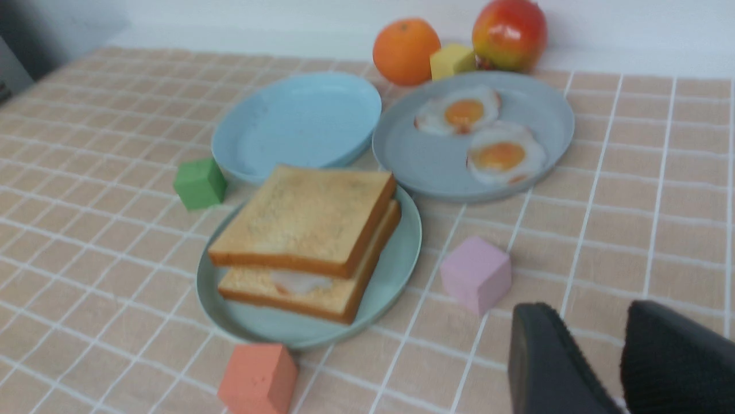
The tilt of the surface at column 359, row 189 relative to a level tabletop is 2°.
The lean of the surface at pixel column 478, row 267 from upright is 89°.
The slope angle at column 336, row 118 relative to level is 1°.
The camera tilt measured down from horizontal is 43°.
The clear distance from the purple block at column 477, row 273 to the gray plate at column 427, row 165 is 6 cm.
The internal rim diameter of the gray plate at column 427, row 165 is 17 cm.
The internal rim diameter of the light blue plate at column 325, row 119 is 17 cm.
